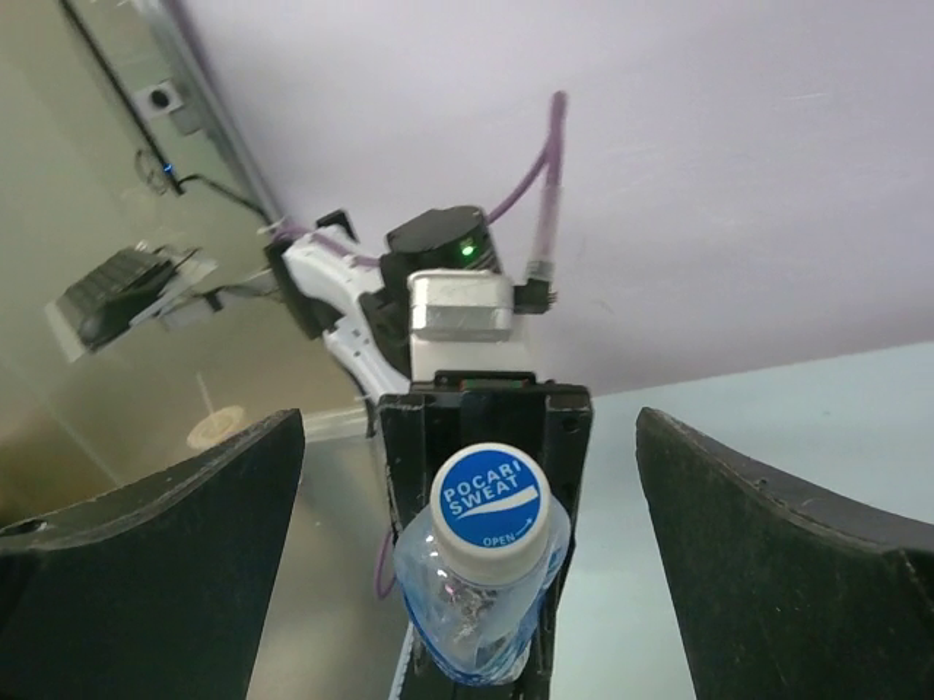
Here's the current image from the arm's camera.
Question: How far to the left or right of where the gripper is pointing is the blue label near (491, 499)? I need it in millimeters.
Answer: right by 6

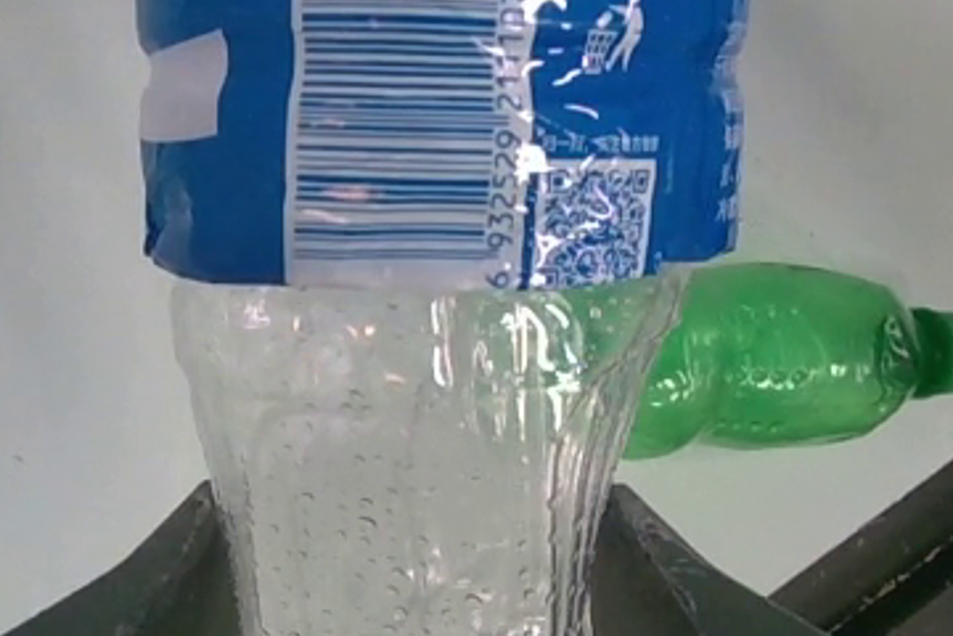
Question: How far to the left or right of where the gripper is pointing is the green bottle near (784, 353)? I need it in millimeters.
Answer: right by 107

